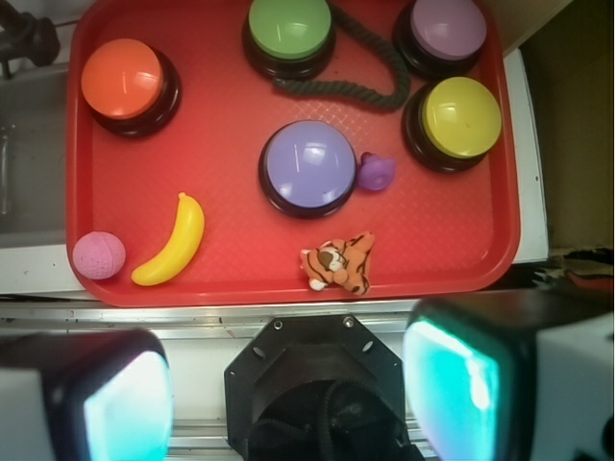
- the pink textured ball at x=98, y=254 distance to camera (cm): 24.8
- depth to pixel x=277, y=295 (cm): 27.7
- the smooth yellow toy banana at x=173, y=242–the red tray at x=222, y=206 distance (cm): 5.4
